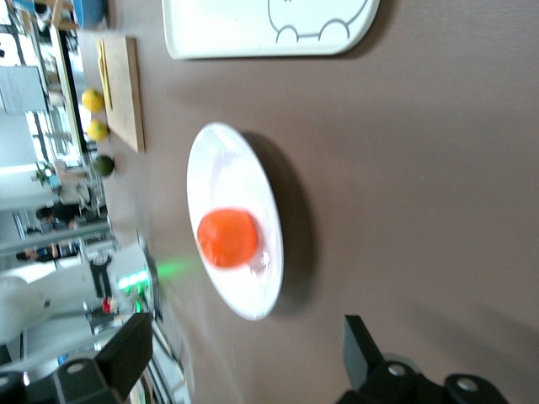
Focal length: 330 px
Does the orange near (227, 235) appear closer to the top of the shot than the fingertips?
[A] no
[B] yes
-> B
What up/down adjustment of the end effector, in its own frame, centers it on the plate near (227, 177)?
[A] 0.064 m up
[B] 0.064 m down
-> A
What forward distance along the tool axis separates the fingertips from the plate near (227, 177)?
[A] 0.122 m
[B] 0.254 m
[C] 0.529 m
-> B
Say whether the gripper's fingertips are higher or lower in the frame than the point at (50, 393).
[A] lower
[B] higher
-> B
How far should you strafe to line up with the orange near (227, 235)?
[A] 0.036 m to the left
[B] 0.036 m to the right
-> A
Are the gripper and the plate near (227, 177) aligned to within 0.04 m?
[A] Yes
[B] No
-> B
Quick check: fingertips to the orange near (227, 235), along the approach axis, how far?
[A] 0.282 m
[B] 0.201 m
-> B
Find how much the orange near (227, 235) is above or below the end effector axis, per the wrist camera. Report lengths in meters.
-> 0.001 m up
